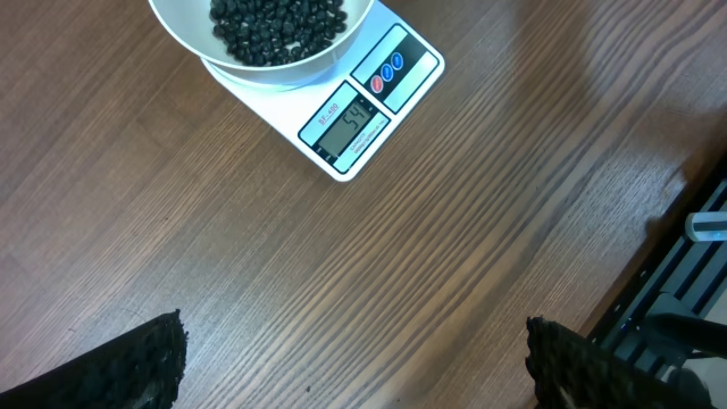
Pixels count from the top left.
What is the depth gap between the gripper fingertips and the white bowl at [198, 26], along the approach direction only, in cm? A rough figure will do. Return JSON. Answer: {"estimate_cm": 25}
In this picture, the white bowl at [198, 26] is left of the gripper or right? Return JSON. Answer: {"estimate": "left"}
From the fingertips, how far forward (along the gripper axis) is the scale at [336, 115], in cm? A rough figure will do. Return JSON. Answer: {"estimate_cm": 26}
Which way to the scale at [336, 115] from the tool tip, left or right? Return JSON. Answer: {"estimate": "left"}
